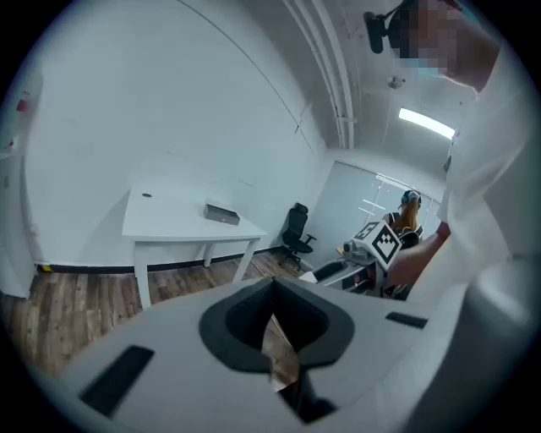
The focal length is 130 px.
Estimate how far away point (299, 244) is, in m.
2.45
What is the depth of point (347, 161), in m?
2.41
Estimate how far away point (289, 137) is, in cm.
154.6
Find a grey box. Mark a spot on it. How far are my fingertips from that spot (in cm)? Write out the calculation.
Where the fingertips would meet: at (279, 274), depth ≈ 11.0 cm
Grey box: at (213, 212), depth ≈ 71.9 cm
Ahead = object depth − fingertip depth = 71.9 − 11.0 = 60.9 cm
Right of the fingertips ≈ -35.1 cm
Down from the fingertips ≈ -7.0 cm
Total distance = √(ahead² + right² + down²) = √(60.9² + (-35.1)² + (-7.0)²) = 70.6 cm
